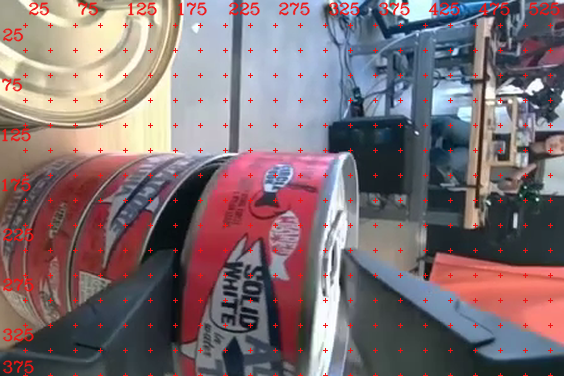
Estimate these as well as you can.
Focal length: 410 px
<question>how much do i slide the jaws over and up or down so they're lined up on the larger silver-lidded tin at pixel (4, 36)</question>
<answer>Left by 6.0cm, then up by 5.7cm.</answer>
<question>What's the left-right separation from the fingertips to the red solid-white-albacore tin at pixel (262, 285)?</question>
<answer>Left by 0.2cm.</answer>
